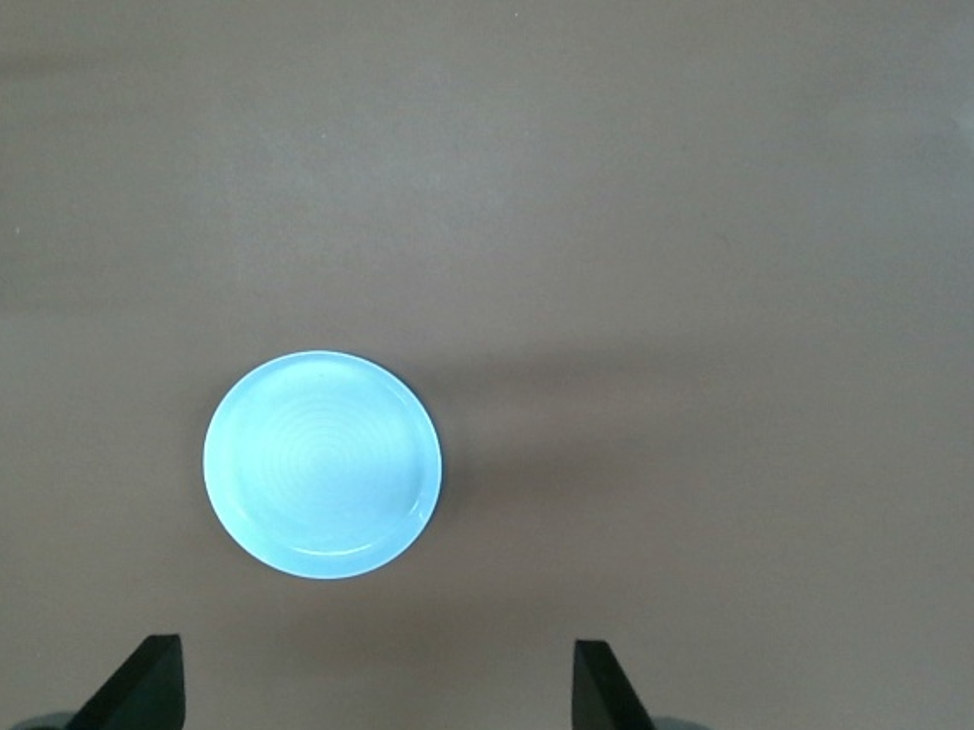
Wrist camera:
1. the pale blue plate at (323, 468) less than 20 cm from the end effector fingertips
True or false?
false
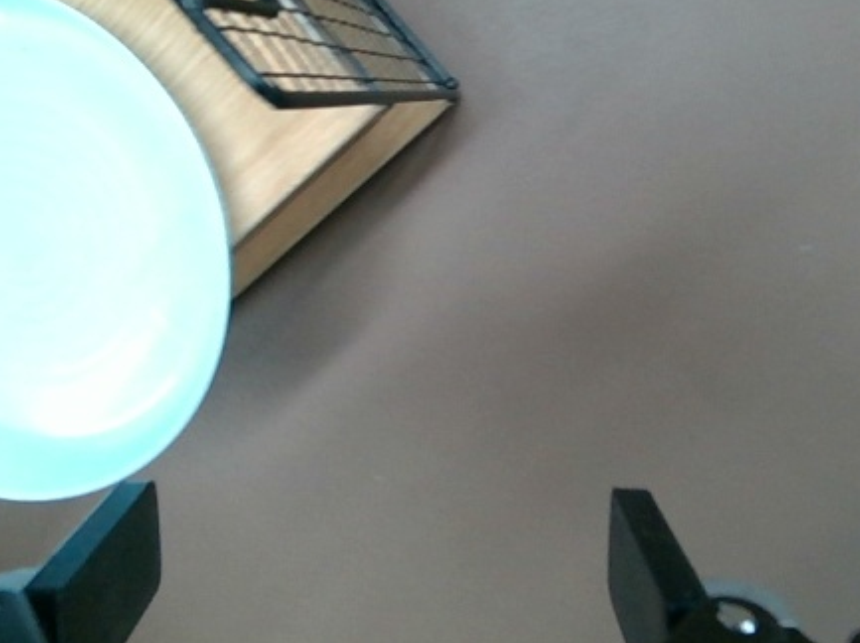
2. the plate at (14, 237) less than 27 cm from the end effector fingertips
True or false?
true
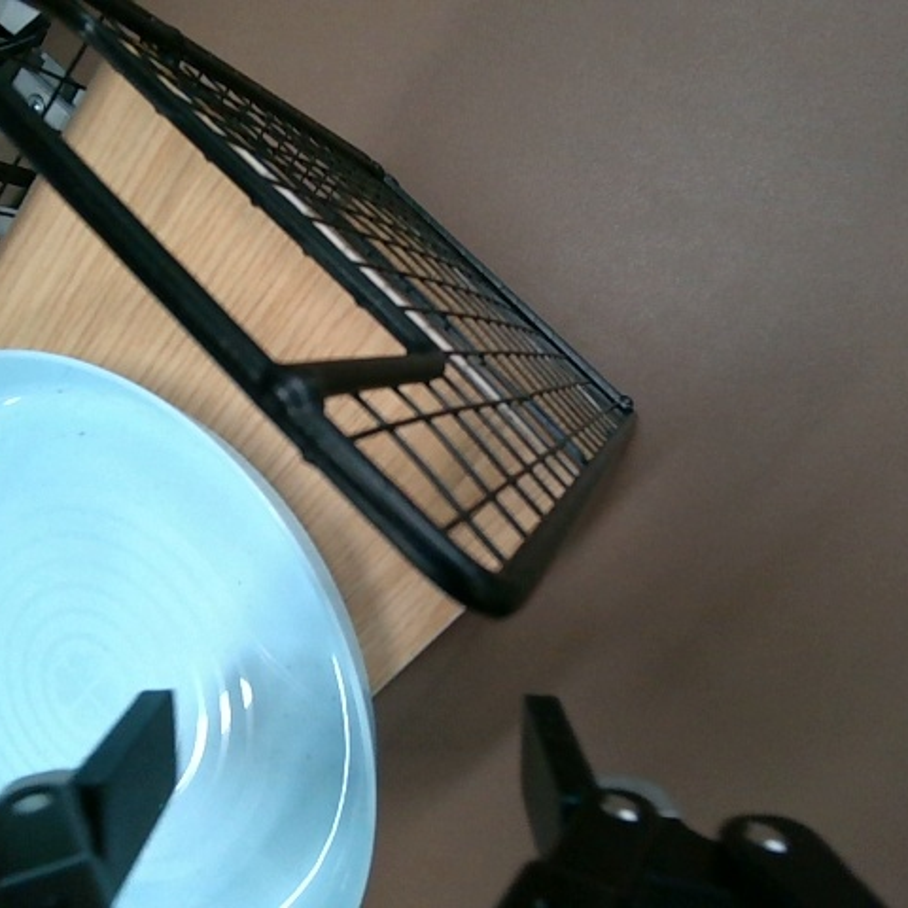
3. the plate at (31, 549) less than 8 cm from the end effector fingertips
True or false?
false
